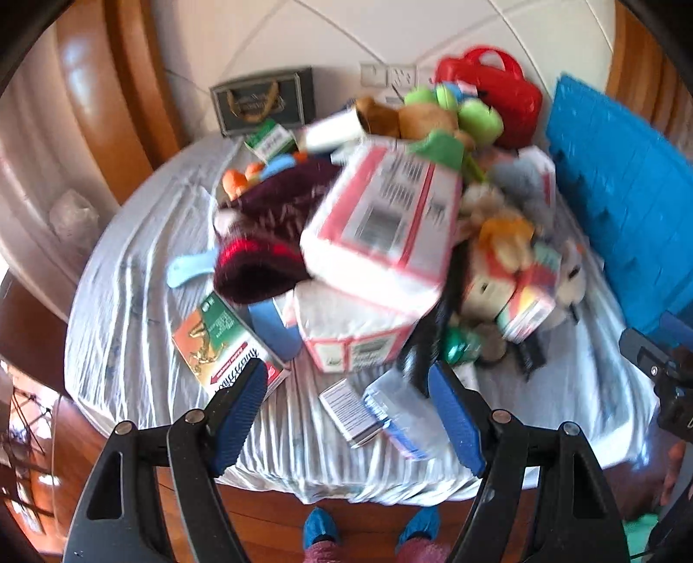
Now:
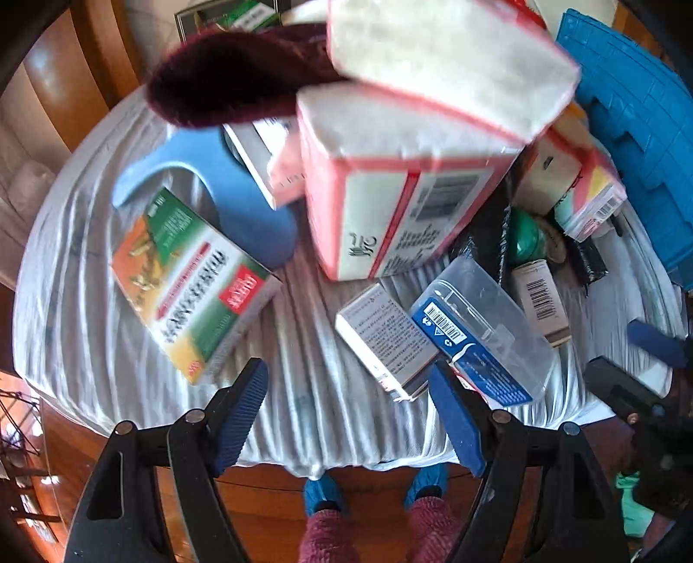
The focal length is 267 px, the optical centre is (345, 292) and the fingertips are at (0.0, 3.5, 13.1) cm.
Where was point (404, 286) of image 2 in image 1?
[368, 377]
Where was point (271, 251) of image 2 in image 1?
[285, 349]
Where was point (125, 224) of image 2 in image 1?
[180, 305]
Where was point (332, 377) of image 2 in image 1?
[316, 430]
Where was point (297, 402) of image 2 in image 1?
[294, 441]
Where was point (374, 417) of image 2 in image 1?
[339, 455]
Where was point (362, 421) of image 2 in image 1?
[331, 456]
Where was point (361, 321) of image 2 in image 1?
[332, 400]
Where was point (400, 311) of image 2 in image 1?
[356, 397]
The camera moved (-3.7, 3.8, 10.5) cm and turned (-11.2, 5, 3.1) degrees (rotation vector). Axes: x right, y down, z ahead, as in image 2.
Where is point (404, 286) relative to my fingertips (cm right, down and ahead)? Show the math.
In image 1: (368, 377)
Lens distortion: small
Without the rotation = (368, 377) rotated by (11.2, -5, -3.1) degrees = (347, 321)
Disparity in x = 347 − 404 = -57 px
Pixels from centre = 347 − 345 = 2 px
Depth = (focal length × move right − pixels from centre × move ahead) ÷ disparity = (267 × (-3.7) − 2 × 10.5) ÷ (-57) = (-987.9 − 21) ÷ (-57) = -1008.9 ÷ (-57) = 17.7 cm
Right of the camera = (x − centre x) × depth ÷ focal length = (404 − 345) × 17.7 ÷ 267 = 3.9 cm
Down from the camera = (y − centre y) × depth ÷ focal length = (286 − 292) × 17.7 ÷ 267 = -0.4 cm
Offset = (right, down, depth) − fingertips = (3.9, -0.4, 17.7) − (0.0, 3.5, 13.1) = (3.9, -3.9, 4.6) cm
Between the fingers? no
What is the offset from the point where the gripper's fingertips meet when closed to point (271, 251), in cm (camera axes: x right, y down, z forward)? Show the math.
In image 1: (285, 349)
Lens distortion: too large to triangulate
Depth by eye ≈ 17.5 cm
Right of the camera ≈ -5.1 cm
Down from the camera ≈ -2.8 cm
Offset = (right, down, depth) − fingertips = (-5.1, -2.8, 17.5) − (0.0, 3.5, 13.1) = (-5.1, -6.3, 4.4) cm
Between the fingers? no
